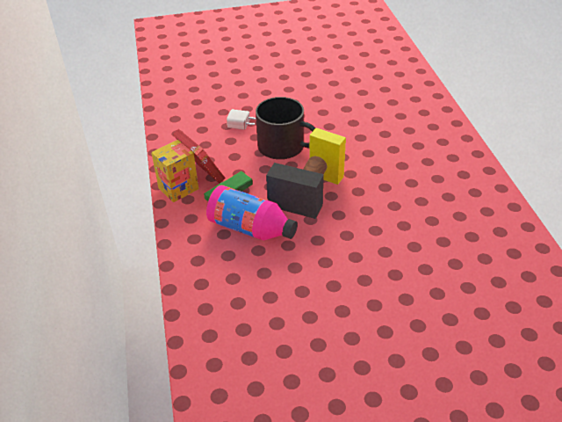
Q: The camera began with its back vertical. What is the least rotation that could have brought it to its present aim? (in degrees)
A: 44°
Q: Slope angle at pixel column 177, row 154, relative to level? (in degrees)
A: 1°
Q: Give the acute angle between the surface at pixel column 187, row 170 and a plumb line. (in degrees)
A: 0°
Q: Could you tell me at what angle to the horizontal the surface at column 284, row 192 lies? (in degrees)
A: 90°
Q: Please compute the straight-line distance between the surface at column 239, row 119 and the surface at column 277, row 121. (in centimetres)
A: 7.6 cm
